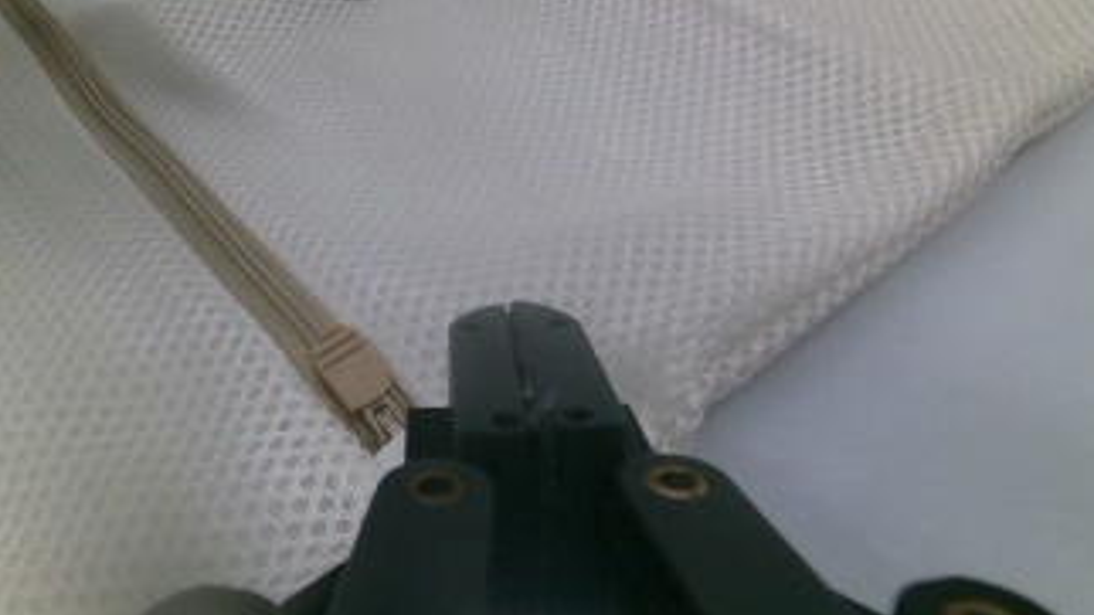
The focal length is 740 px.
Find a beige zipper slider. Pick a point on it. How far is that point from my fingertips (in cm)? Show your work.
Where the fingertips would meet: pixel (502, 365), depth ≈ 11.2 cm
Beige zipper slider: pixel (351, 368), depth ≈ 12.5 cm
Ahead = object depth − fingertip depth = 12.5 − 11.2 = 1.3 cm
Right of the fingertips ≈ -2.4 cm
Down from the fingertips ≈ 0.1 cm
Straight-line distance = √(ahead² + right² + down²) = √(1.3² + (-2.4)² + 0.1²) = 2.7 cm
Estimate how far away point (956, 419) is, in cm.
14.2
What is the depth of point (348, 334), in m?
0.131
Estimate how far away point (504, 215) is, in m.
0.169
